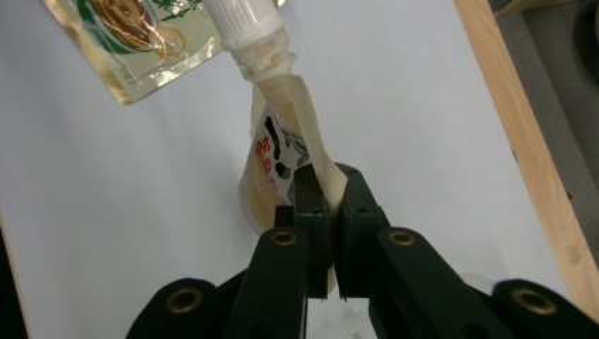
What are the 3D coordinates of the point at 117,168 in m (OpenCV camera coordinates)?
(-0.147, 0.000, 0.249)

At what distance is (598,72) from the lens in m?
1.433

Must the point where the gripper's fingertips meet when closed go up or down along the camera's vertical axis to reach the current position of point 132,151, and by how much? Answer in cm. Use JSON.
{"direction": "up", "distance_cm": 2.1}

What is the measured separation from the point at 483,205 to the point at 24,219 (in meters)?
0.428

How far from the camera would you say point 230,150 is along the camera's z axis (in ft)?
0.908

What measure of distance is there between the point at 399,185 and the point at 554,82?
1500 millimetres

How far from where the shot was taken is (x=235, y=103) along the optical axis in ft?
0.936

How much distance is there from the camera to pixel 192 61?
0.915 feet

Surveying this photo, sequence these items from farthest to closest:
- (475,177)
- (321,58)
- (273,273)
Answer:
(475,177) → (321,58) → (273,273)

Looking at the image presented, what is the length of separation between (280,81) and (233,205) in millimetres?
200

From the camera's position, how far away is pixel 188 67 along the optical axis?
0.278 meters

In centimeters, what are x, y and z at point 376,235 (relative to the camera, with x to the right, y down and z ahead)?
(1.8, 1.5, 7.0)

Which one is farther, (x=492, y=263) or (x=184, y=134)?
(x=492, y=263)

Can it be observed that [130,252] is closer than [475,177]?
Yes

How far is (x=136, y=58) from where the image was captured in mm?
261

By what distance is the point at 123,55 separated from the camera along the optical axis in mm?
259

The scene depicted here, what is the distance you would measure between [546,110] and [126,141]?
5.253 ft

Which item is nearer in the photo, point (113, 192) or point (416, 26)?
point (113, 192)

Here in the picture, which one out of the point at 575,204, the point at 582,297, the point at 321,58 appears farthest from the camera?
the point at 575,204

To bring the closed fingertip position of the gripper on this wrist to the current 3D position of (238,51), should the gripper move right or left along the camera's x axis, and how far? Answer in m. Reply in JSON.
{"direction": "left", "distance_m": 0.025}

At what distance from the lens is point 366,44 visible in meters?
0.339

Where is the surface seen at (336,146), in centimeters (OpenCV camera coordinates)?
(3.8, -2.3, 30.7)

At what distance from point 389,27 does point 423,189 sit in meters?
0.189

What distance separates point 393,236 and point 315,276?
2.2 centimetres

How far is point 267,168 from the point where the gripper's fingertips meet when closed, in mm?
25

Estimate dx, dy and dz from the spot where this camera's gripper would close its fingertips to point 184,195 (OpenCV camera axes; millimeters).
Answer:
(-106, 16, 147)

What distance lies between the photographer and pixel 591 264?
0.401 m
